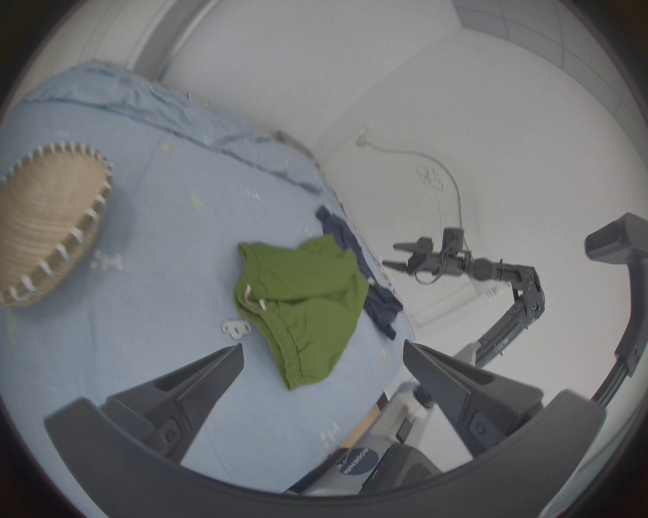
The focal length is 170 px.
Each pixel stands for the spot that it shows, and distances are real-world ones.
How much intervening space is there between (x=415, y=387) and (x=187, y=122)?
114.3 centimetres

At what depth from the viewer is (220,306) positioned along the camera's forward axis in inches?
10.19

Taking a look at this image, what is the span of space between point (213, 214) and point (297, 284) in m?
0.251

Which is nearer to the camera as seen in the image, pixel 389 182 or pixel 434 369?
pixel 434 369

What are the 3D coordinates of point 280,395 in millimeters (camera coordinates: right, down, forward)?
(-70, 220, 235)

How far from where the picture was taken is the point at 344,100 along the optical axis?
1.333 meters

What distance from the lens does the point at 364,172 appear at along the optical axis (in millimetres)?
1138

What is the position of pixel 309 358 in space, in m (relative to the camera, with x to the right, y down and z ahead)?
(-0.024, 0.175, 0.282)

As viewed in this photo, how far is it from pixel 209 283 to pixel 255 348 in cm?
13.5

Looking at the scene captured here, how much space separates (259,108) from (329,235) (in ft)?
4.637

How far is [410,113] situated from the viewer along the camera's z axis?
3.091 ft

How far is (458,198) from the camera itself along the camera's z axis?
0.754m

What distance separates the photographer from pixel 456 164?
2.474 ft

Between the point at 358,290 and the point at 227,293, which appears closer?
the point at 227,293

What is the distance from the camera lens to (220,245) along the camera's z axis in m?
0.325

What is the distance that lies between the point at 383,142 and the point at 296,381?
4.572 feet

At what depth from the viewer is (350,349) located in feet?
1.374

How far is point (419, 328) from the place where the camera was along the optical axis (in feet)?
2.705

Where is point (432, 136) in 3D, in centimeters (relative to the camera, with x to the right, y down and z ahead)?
(67.7, -77.0, 84.1)

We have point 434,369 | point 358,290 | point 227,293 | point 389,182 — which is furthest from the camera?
point 389,182

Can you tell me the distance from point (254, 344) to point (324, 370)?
144mm

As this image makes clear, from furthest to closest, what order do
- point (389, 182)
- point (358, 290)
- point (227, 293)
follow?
1. point (389, 182)
2. point (358, 290)
3. point (227, 293)

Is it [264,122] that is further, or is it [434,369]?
[264,122]
